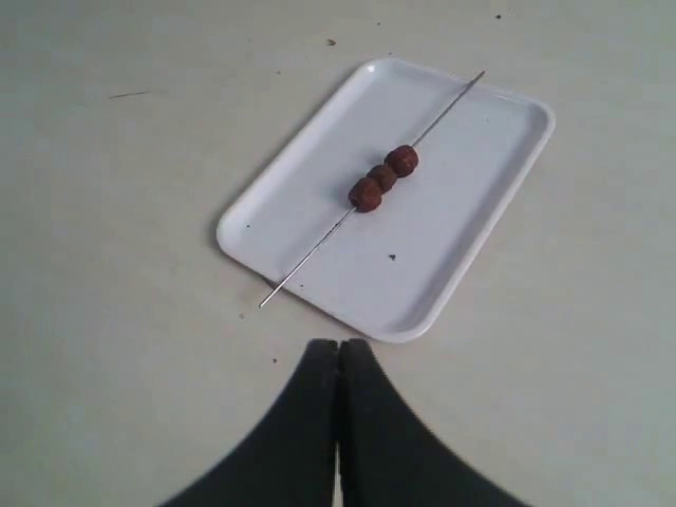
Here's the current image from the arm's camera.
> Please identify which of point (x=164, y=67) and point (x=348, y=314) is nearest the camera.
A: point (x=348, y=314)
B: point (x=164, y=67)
A
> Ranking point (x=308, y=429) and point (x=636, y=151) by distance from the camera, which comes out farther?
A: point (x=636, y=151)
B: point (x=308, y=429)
A
